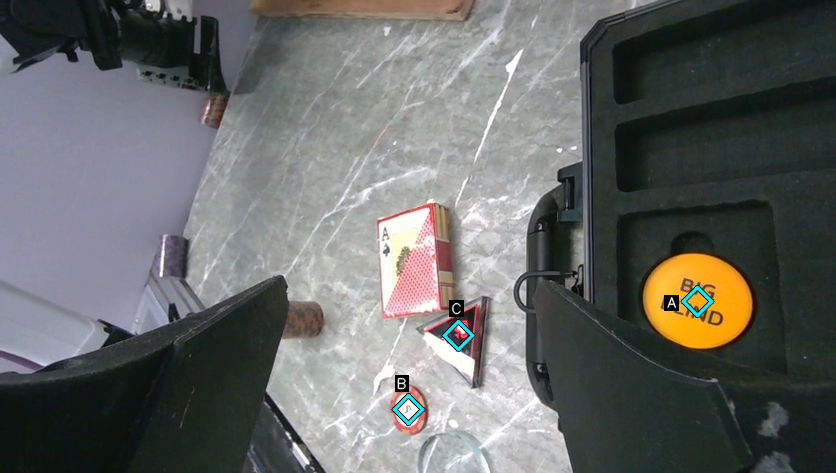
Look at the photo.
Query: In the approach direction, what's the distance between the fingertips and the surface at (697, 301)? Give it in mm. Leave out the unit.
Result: 33
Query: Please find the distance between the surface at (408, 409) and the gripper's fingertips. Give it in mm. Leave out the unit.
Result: 253
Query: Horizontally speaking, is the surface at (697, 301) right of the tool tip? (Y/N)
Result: Y
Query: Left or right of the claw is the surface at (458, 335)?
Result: right
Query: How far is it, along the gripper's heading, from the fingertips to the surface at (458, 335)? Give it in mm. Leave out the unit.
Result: 76
